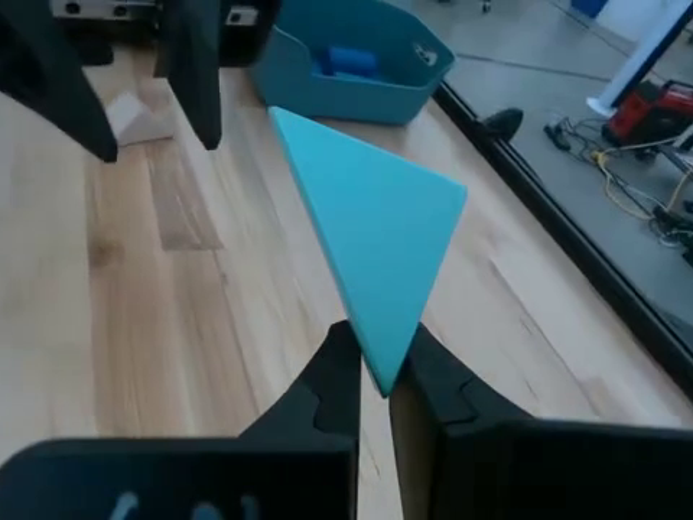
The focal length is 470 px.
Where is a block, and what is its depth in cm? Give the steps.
Position in the image: (140, 124)
Opposite edges: (136, 98), (144, 140)
Size in the image = sqrt((144 - 136)^2 + (140 - 98)^2) = 43 px
True size: about 3.2 cm
Distance from the camera = focal length * true size / size in the image = 470 * 3.2 / 43 = 35.0 cm
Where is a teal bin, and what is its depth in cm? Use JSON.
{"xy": [367, 26], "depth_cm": 54.8}
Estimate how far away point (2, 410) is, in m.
0.205
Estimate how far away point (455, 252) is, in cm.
38.4
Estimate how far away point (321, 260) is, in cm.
33.2
